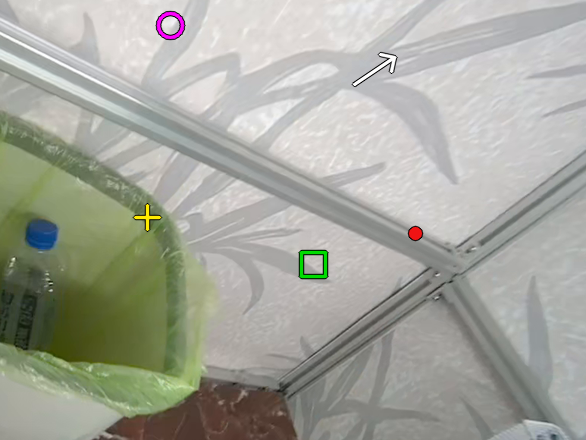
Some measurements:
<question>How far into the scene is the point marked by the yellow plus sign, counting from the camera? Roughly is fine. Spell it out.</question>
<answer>Five hundred thirty-two millimetres</answer>
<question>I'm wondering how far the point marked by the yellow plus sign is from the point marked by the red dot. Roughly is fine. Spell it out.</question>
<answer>Four hundred forty-nine millimetres</answer>
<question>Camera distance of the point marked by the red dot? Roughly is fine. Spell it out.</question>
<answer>Eight hundred forty-one millimetres</answer>
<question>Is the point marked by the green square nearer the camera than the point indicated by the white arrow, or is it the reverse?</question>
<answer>The point indicated by the white arrow</answer>
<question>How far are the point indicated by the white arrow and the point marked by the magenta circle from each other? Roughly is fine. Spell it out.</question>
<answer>Two hundred forty-eight millimetres</answer>
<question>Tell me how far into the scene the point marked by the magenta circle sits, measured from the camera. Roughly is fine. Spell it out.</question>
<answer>Four hundred seventy-two millimetres</answer>
